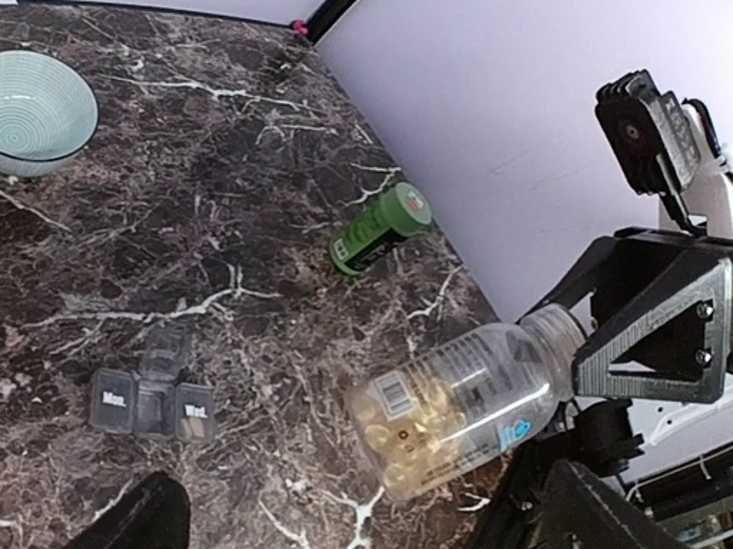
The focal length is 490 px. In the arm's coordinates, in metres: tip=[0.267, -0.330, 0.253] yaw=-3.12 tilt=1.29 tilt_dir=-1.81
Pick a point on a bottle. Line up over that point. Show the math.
Bottle: pixel (450, 409)
Spot straight below the gripper: (97, 547)
Error right in the image ~ 0.059 m
Error up in the image ~ 0.046 m
Image right, in the arm's axes = (cos(yaw), sin(yaw)) = (cos(-3.12), sin(-3.12)) = (-1.000, -0.022)
Image up, in the arm's axes = (-sin(yaw), cos(yaw)) = (0.022, -1.000)
Move = error right * image right + error up * image up = 0.059 * (-1.000, -0.022) + 0.046 * (0.022, -1.000) = (-0.058, -0.047) m
Goal = tip + move = (0.267, -0.330) + (-0.058, -0.047) = (0.209, -0.377) m
Length of the move = sqrt((-0.058)**2 + (-0.047)**2) = 0.075 m
Lined up to begin with (within 0.02 m)? 0.075 >= 0.02, so no
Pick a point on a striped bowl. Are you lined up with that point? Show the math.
Striped bowl: pixel (27, 107)
Spot straight below the gripper: (97, 547)
Error right in the image ~ -0.164 m
Error up in the image ~ 0.267 m
Image right, in the arm's axes = (cos(yaw), sin(yaw)) = (cos(-3.12), sin(-3.12)) = (-1.000, -0.022)
Image up, in the arm's axes = (-sin(yaw), cos(yaw)) = (0.022, -1.000)
Move = error right * image right + error up * image up = -0.164 * (-1.000, -0.022) + 0.267 * (0.022, -1.000) = (0.170, -0.263) m
Goal = tip + move = (0.267, -0.330) + (0.170, -0.263) = (0.437, -0.593) m
Length of the move = sqrt(0.170**2 + (-0.263)**2) = 0.313 m
Lined up (within 0.02 m)? 0.313 >= 0.02, so no
